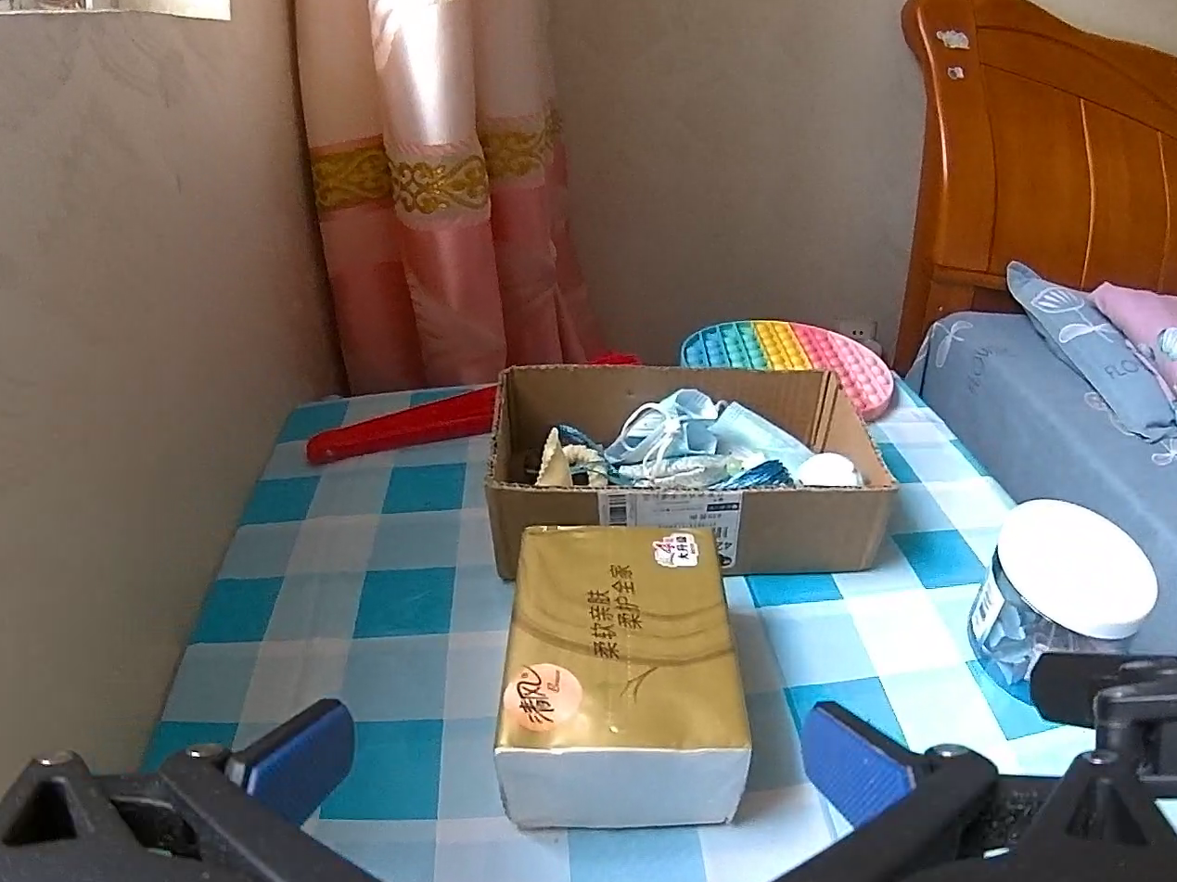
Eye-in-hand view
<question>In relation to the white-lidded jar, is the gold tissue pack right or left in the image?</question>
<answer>left</answer>
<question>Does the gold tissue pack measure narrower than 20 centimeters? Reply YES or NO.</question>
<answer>YES</answer>
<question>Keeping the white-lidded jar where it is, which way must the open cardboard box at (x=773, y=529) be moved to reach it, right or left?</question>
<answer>right</answer>
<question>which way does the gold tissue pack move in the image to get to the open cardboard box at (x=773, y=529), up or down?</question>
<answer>up</answer>
